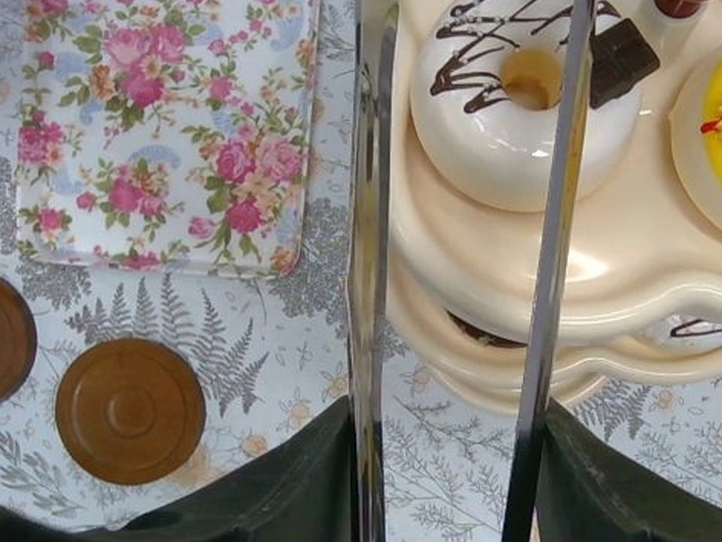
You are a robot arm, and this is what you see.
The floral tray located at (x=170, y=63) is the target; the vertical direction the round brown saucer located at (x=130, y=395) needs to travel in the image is up.
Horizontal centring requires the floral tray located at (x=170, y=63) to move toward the right.
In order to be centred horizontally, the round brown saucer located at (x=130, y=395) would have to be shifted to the right.
